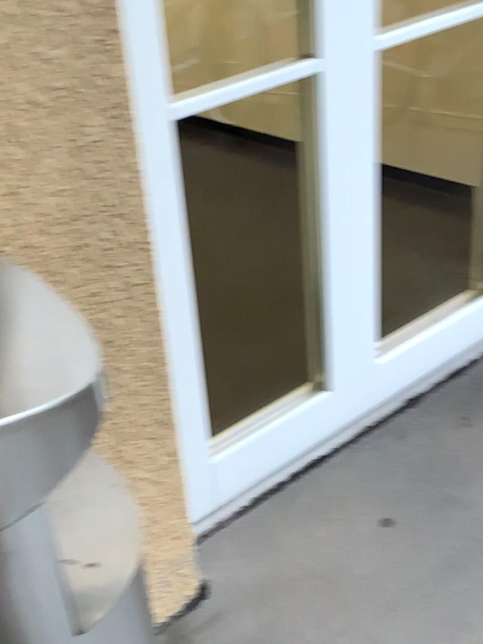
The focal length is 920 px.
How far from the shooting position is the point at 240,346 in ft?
8.70

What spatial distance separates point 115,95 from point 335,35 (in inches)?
24.2

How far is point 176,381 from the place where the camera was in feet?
5.42

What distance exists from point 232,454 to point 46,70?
3.34 ft

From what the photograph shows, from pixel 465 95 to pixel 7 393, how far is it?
3.04 metres

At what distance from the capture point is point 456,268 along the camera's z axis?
3.00 meters

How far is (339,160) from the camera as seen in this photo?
1865 mm

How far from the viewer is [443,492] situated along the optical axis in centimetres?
206

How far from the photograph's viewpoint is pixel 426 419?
229 cm

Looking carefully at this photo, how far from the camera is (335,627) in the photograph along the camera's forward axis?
5.76ft

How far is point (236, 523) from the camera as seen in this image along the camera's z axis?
79.6 inches

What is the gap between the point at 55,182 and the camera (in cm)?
130

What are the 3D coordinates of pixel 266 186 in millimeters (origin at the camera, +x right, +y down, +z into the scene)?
(104, -557, 3763)

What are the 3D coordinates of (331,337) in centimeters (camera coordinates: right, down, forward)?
(20, 4, 209)

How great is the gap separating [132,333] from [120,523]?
0.63m

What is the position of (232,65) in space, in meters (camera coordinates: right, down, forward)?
(-0.04, -1.17, 4.17)
